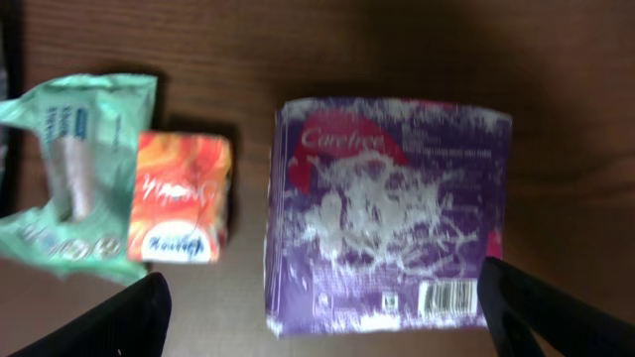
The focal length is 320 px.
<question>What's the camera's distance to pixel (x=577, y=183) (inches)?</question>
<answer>Approx. 9.1 in.</answer>
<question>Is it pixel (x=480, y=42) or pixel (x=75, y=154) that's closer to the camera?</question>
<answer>Pixel (x=75, y=154).</answer>
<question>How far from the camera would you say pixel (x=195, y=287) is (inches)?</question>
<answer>Approx. 8.2 in.</answer>
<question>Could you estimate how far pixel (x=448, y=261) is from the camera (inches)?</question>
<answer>Approx. 6.4 in.</answer>
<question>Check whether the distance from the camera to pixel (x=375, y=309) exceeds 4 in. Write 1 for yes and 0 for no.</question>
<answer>1</answer>
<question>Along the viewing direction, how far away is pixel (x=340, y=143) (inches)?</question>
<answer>Approx. 6.3 in.</answer>
